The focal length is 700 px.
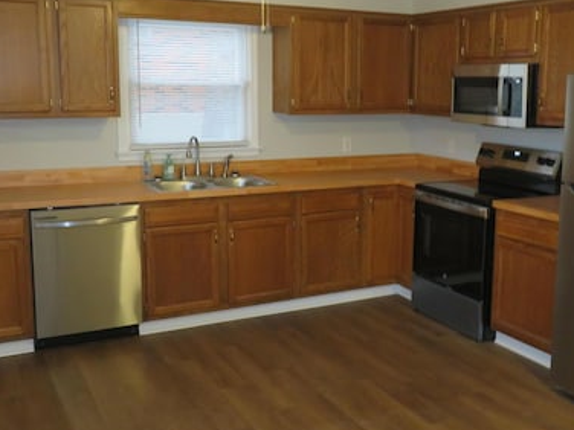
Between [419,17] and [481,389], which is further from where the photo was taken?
[419,17]

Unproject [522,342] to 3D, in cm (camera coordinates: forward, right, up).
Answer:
(402, 138, -75)

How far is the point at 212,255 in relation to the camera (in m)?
4.56

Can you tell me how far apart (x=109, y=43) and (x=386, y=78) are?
2067 mm

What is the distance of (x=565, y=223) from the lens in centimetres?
339

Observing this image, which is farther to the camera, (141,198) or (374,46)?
(374,46)

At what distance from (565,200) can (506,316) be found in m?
0.97

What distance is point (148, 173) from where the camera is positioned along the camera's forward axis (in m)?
4.81

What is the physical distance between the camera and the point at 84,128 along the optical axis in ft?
15.4

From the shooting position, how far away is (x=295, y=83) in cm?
497

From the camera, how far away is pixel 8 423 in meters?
3.42

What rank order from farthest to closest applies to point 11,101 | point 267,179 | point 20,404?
point 267,179, point 11,101, point 20,404

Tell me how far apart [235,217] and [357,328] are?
42.4 inches

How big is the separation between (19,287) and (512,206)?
9.35ft

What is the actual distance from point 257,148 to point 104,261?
4.93 ft

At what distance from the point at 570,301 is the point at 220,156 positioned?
106 inches

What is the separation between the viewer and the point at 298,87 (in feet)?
16.4

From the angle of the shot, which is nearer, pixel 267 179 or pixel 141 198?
pixel 141 198

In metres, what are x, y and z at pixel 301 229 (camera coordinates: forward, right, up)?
(4.79, 0.10, -0.10)

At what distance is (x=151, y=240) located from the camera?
438 centimetres

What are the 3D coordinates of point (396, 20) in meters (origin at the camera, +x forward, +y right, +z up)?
(5.27, 0.84, 1.50)

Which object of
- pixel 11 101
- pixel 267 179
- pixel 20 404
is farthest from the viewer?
pixel 267 179

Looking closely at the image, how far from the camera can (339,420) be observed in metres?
3.37
